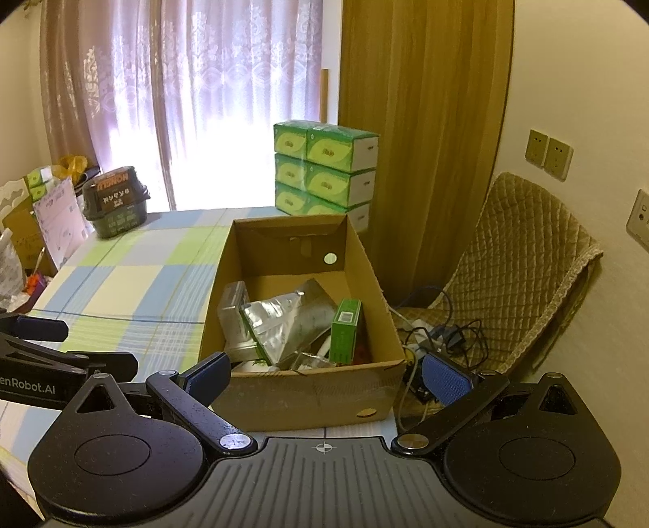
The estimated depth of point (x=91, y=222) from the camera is 26.1 inches.
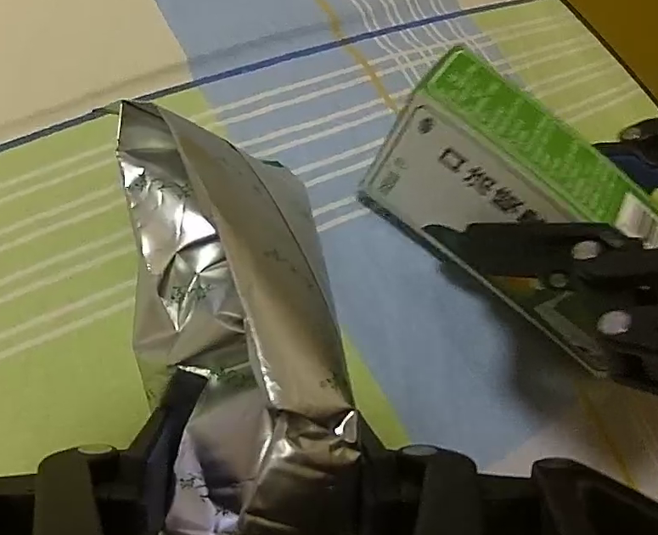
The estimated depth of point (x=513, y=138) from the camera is 7.0 inches.
